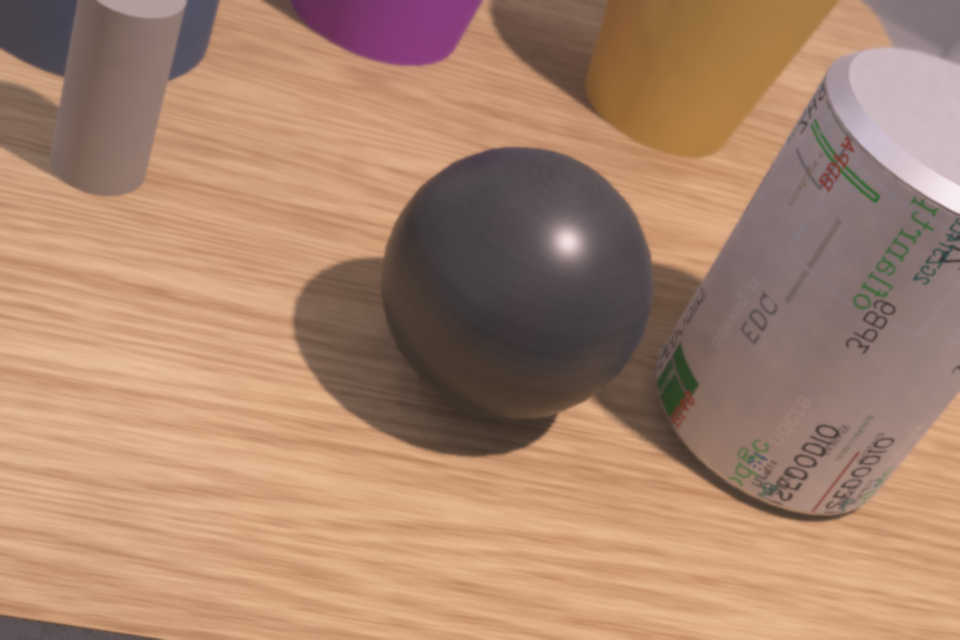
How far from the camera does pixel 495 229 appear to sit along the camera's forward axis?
324mm

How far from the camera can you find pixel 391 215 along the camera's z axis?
419 mm

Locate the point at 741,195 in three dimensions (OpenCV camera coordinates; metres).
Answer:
(0.094, -0.045, 0.499)

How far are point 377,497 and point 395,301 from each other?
48 millimetres

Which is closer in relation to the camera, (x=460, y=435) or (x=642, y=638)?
(x=642, y=638)

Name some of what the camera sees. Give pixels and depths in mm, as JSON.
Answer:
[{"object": "ball", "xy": [517, 282], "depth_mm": 322}]

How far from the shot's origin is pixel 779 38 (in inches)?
18.31

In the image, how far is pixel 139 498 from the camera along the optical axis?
311mm

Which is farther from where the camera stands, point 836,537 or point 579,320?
point 836,537

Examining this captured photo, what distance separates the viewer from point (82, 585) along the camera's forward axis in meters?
0.290

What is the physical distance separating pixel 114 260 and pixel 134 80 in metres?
0.047

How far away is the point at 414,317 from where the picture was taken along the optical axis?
335 mm

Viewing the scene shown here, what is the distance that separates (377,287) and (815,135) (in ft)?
0.425

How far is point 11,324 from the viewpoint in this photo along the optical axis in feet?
1.102

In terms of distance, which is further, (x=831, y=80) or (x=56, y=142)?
(x=56, y=142)

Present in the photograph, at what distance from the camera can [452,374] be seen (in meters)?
0.336

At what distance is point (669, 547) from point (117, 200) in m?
0.177

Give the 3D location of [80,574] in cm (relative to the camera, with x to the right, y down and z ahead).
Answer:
(-8.4, 5.4, 29.2)
